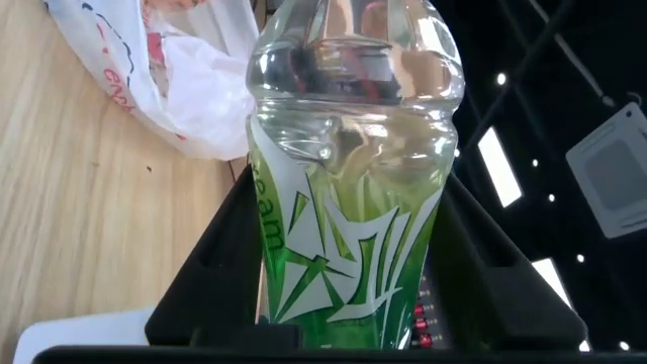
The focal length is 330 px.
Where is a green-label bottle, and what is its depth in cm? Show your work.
Position in the image: (350, 192)
Endpoints: (253, 174), (448, 174)
Span in pixels = 448 - 253 = 195 px
True span ~ 5.4 cm
Depth = focal length * true span / span in pixels = 330 * 5.4 / 195 = 9.1 cm
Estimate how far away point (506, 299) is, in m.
0.07
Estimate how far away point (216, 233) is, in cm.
9.0
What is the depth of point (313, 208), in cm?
8.6
